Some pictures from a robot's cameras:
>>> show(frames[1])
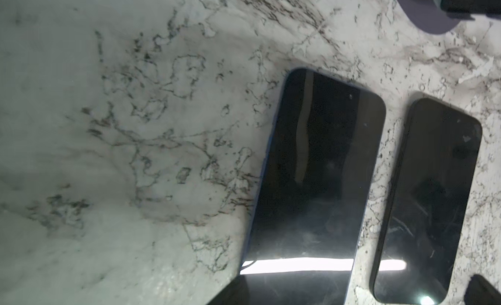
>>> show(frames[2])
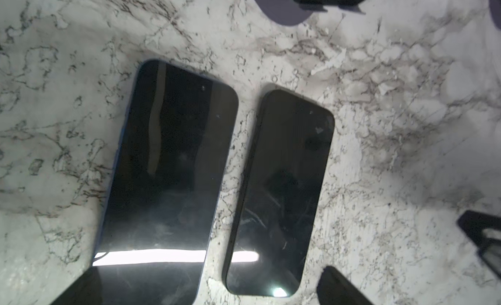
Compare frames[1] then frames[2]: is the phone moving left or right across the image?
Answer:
left
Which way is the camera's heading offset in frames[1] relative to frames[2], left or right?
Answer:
left
